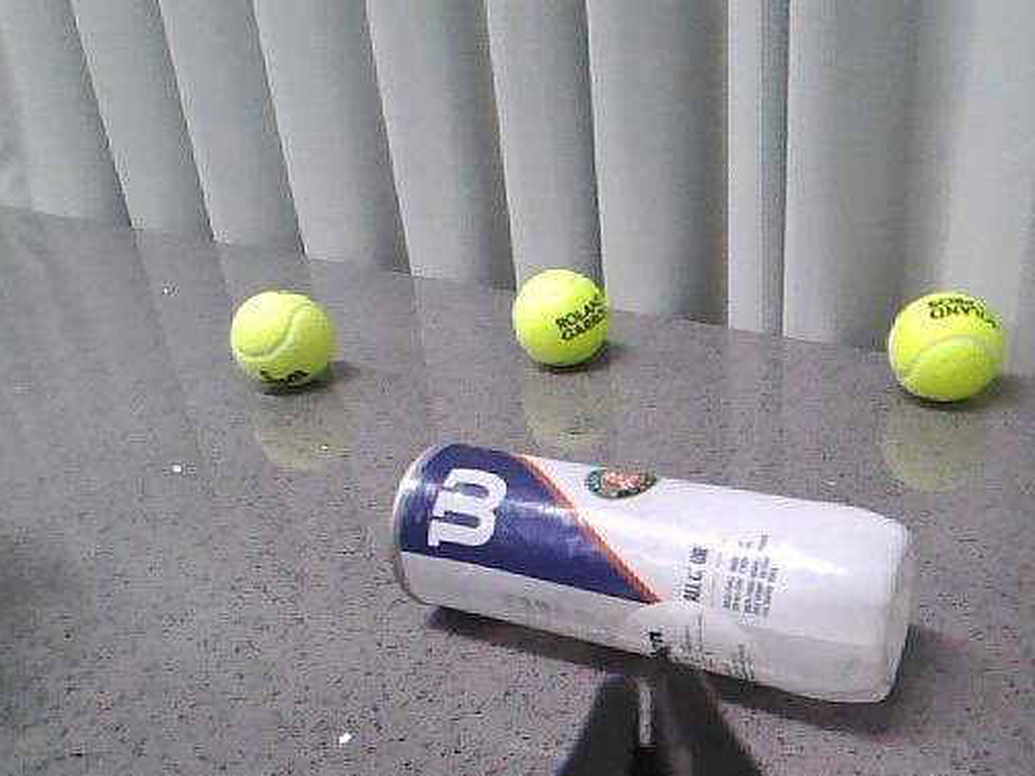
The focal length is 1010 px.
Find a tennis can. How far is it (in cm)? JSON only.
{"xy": [774, 591], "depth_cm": 36.4}
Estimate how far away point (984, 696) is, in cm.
39.4
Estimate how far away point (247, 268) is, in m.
1.02
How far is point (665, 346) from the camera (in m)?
0.76
